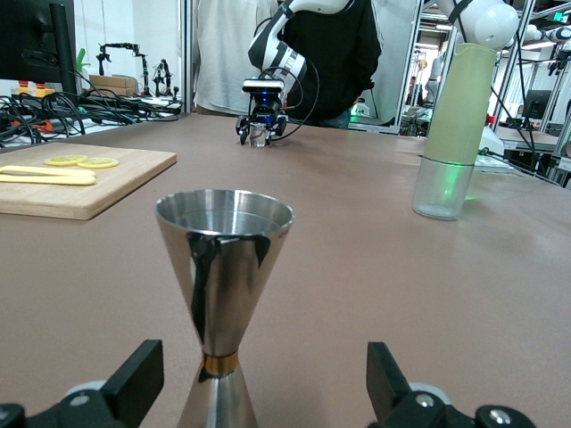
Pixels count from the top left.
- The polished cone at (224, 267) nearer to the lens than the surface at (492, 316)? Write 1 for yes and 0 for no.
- 1
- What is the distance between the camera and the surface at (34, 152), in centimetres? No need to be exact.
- 57 cm
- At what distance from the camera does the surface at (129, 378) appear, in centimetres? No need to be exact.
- 12 cm
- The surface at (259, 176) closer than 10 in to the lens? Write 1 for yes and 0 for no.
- 0
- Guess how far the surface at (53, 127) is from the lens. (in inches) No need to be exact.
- 34 in
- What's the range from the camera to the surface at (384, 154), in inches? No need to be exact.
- 41 in
